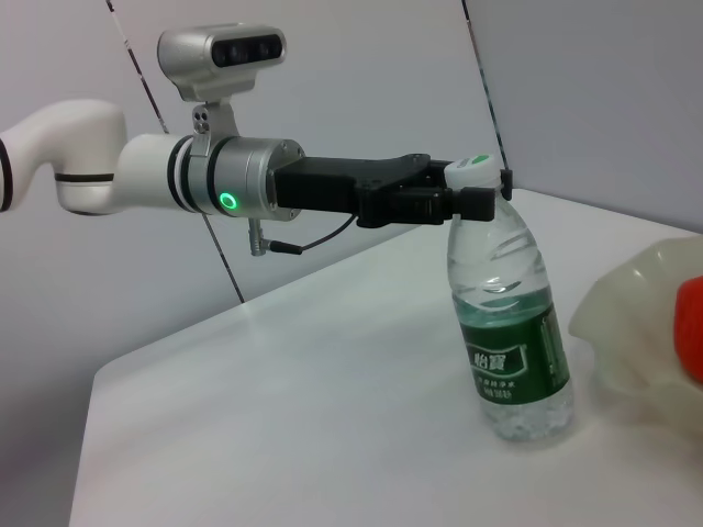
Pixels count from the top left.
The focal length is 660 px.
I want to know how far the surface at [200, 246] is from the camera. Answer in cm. Around 84.0 centimeters.
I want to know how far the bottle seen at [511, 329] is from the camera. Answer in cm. Around 38.8 centimeters.
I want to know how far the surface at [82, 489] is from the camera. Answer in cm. Around 57.0 centimeters.
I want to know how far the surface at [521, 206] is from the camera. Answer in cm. Around 83.9 centimeters.
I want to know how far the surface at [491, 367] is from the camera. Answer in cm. Around 40.4 centimeters.
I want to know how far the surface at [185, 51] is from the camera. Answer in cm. Around 40.4 centimeters.
